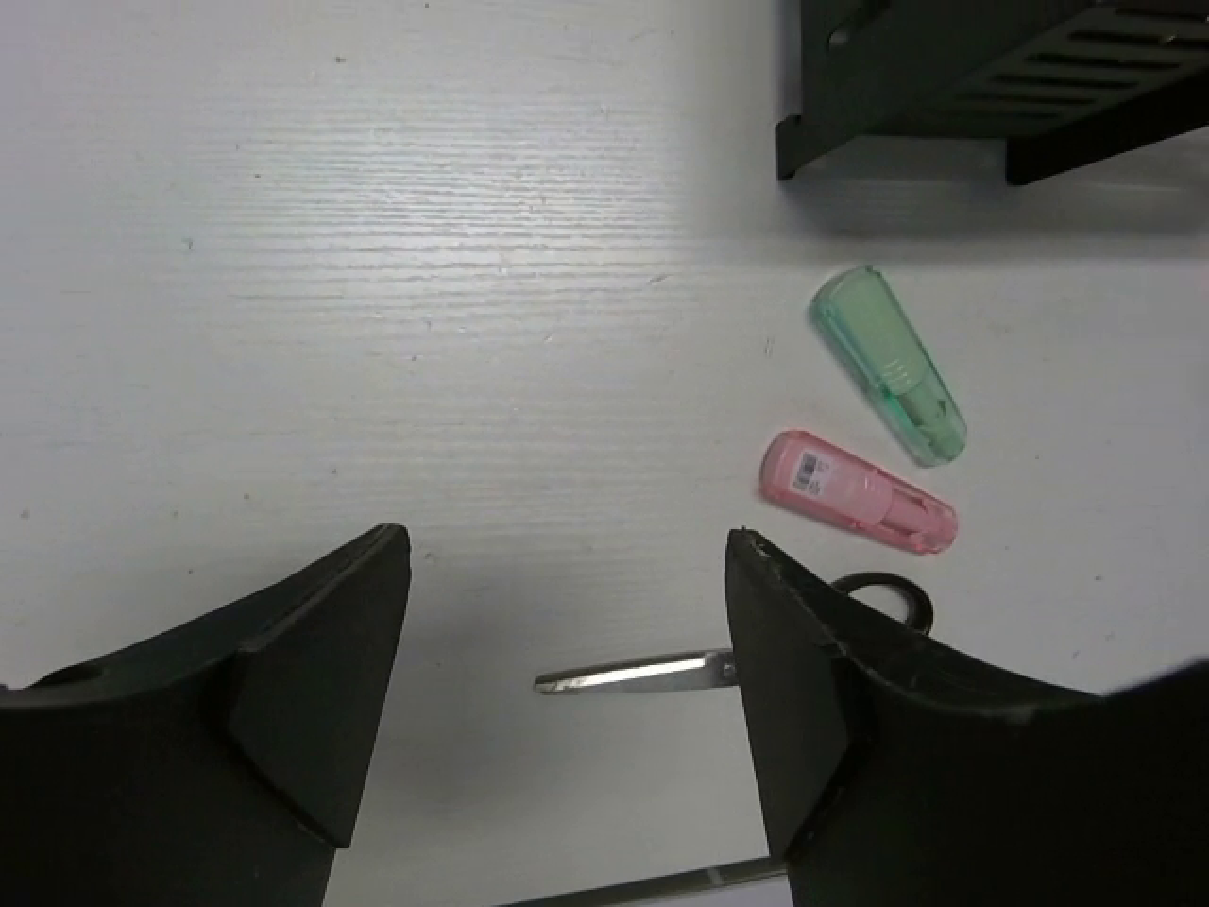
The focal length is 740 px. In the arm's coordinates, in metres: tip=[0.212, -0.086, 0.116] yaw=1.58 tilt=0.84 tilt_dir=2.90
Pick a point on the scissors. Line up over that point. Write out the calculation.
Scissors: at (707, 669)
Going straight down, the gripper lands at: (494, 485)
Offset right in the picture ≈ 0.079 m
Offset up in the picture ≈ -0.071 m
Picture right, in the arm's axes = (cos(yaw), sin(yaw)) = (cos(1.58), sin(1.58)) = (-0.009, 1.000)
Picture up, in the arm's axes = (-sin(yaw), cos(yaw)) = (-1.000, -0.009)
Move = offset right * picture right + offset up * picture up = 0.079 * (-0.009, 1.000) + (-0.071) * (-1.000, -0.009) = (0.070, 0.080) m
New position = tip + move = (0.212, -0.086) + (0.070, 0.080) = (0.282, -0.006) m
Length of the move = sqrt(0.070^2 + 0.080^2) = 0.106 m
Already lined up (within 0.02 m)? 0.106 >= 0.02, so no
